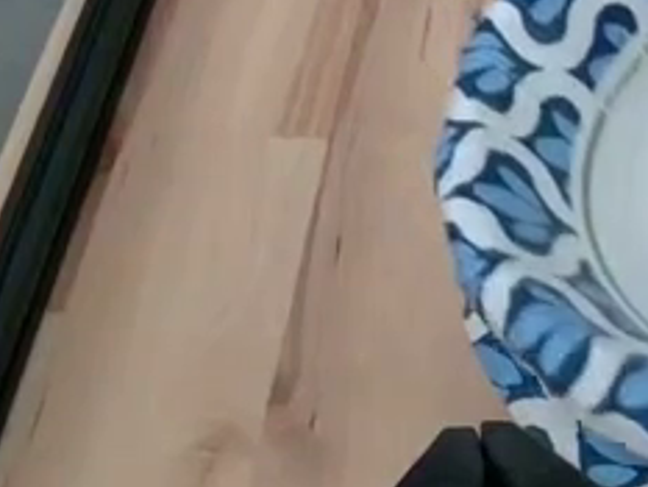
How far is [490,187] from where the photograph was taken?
196 mm

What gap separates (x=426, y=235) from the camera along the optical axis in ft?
1.081

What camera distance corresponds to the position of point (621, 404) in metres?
0.148

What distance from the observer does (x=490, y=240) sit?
7.21 inches

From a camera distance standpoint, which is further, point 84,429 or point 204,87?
point 204,87

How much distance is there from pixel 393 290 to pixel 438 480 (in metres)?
0.235

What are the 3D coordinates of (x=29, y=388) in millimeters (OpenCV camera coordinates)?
(-106, 53, 330)

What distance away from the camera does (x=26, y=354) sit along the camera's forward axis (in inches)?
13.23

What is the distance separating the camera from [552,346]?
16.1cm

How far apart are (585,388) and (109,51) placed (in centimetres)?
29.4

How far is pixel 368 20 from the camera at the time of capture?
0.390 meters

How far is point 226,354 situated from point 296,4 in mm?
167

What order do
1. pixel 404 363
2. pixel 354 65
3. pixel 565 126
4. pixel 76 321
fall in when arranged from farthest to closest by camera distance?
1. pixel 354 65
2. pixel 76 321
3. pixel 404 363
4. pixel 565 126

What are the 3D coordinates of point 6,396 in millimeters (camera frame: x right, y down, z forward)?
(-113, 55, 327)

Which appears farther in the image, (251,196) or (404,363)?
(251,196)

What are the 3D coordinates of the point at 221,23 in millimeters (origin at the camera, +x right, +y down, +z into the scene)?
(-44, -95, 407)

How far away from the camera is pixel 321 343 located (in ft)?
1.036

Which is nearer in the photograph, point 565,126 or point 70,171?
point 565,126

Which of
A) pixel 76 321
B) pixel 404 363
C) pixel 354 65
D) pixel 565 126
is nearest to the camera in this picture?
pixel 565 126

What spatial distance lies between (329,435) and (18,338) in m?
0.122

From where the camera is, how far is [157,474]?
0.302m

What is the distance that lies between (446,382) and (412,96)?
0.407ft

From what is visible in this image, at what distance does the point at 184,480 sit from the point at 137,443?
0.023m
